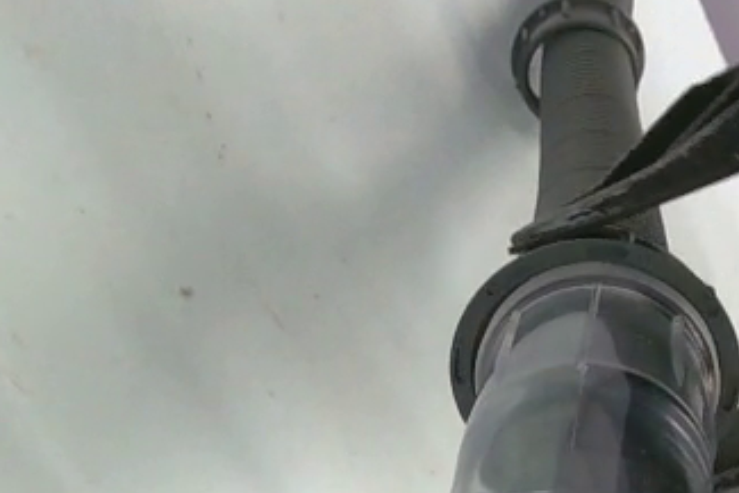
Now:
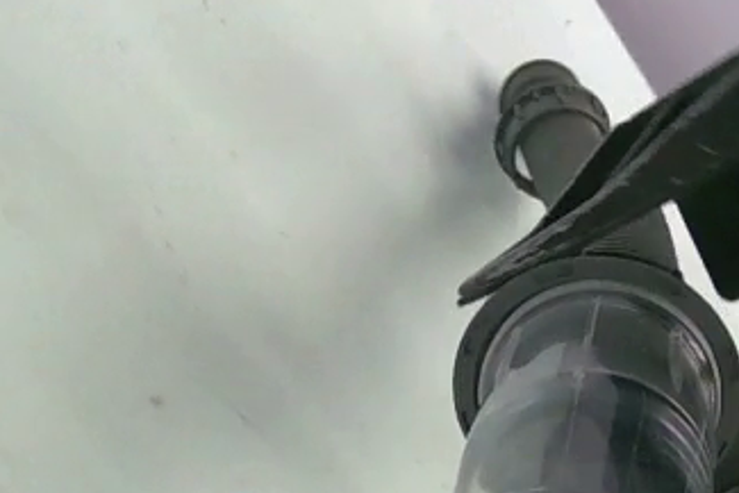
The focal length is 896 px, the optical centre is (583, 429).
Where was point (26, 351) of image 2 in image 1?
[41, 217]
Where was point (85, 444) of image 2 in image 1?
[103, 331]
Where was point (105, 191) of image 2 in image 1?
[135, 38]
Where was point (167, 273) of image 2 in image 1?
[199, 143]
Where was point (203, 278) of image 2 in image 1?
[238, 152]
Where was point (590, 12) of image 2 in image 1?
out of view
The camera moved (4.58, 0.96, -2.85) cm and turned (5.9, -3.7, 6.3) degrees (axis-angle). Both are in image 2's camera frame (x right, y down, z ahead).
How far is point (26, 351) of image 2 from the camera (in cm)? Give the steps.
Same point in image 1: (41, 217)
Lens distortion: small
With the camera's turn undone = (41, 217) rotated by (-5.9, 3.7, -6.3) degrees = (111, 372)
Disparity in x = 111 − 26 = 85 px
Pixels from centre = 111 − 583 = -472 px
Depth = (focal length × move right − pixels from centre × move ahead) / disparity = (896 × 4.58 − (-472) × (-2.85)) / 85 = (4103.68 − 1345.2) / 85 = 2758.48 / 85 = 32.5 cm
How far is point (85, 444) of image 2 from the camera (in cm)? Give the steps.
Same point in image 1: (103, 331)
Lens distortion: small
With the camera's turn undone = (103, 331) rotated by (-5.9, 3.7, -6.3) degrees = (174, 473)
Disparity in x = 174 − 85 = 89 px
Pixels from centre = 174 − 583 = -409 px
Depth = (focal length × move right − pixels from centre × move ahead) / disparity = (896 × 4.58 − (-409) × (-2.85)) / 89 = (4103.68 − 1165.65) / 89 = 2938.03 / 89 = 33.0 cm
